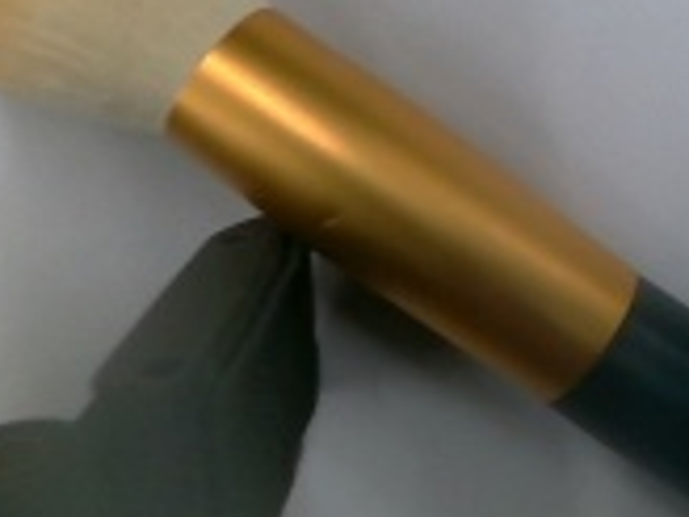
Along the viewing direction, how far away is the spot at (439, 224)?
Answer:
3.4 inches
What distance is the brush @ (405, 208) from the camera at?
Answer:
3.4 inches
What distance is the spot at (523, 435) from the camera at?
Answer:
4.2 inches
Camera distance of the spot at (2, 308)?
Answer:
4.5 inches
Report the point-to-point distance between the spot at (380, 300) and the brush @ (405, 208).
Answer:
0.8 inches
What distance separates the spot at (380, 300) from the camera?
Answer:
4.2 inches
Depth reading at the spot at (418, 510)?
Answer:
4.3 inches
